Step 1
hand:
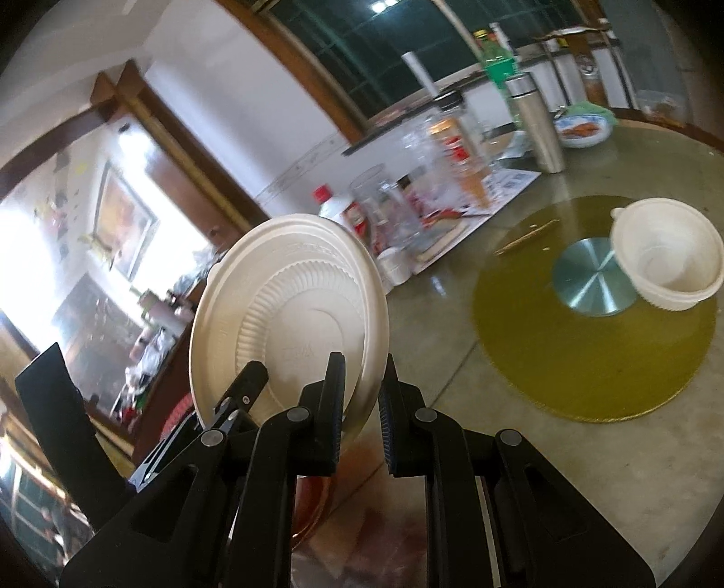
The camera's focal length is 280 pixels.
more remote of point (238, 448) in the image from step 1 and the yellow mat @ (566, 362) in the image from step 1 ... the yellow mat @ (566, 362) in the image from step 1
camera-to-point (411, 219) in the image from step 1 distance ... 0.483 metres
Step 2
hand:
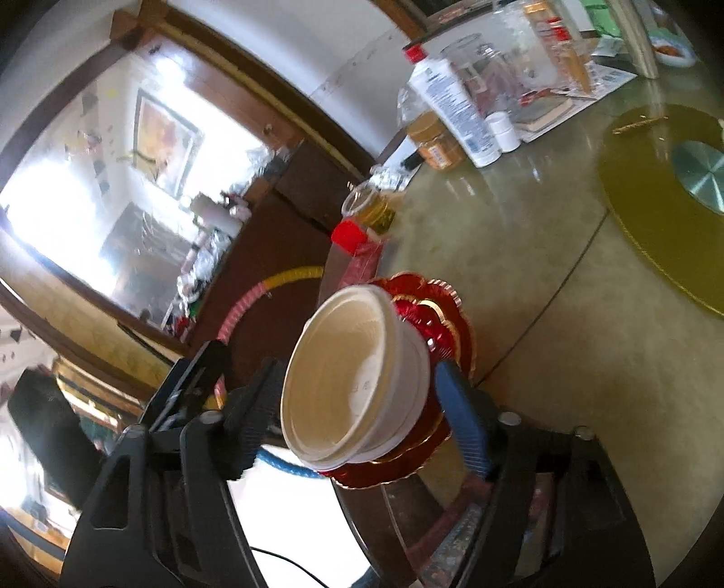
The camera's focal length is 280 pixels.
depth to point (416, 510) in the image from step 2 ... 0.187 metres
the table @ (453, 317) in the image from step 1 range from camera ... 0.355 metres
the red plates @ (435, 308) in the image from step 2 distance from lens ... 0.232 metres
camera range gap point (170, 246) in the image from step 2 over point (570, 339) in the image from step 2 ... 0.825 metres
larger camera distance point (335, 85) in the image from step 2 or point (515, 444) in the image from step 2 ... point (335, 85) in the image from step 2
